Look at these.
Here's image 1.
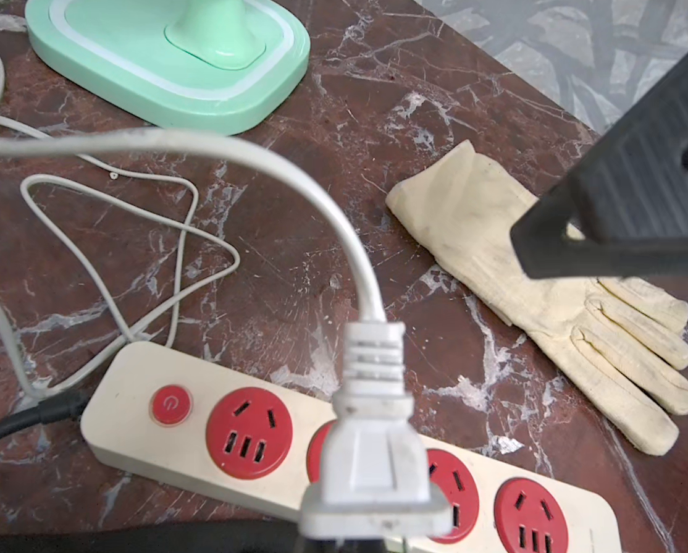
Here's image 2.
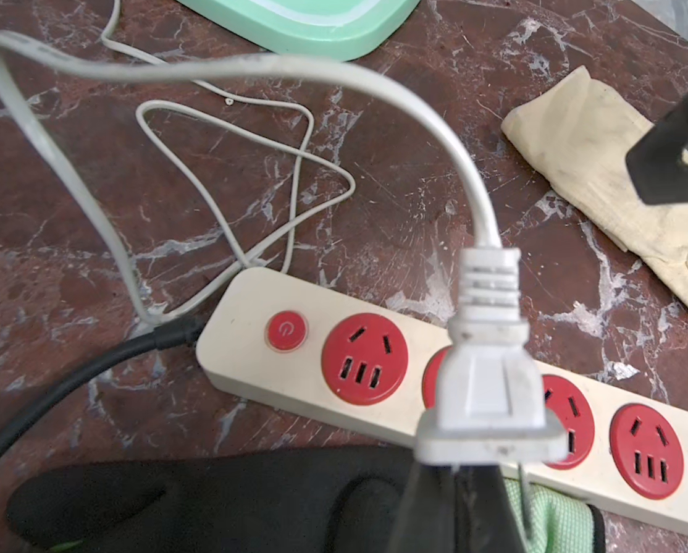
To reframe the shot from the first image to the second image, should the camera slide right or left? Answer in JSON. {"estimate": "left"}
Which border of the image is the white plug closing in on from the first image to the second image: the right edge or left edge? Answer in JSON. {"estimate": "right edge"}
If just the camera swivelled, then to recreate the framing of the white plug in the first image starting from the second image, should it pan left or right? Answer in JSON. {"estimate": "right"}
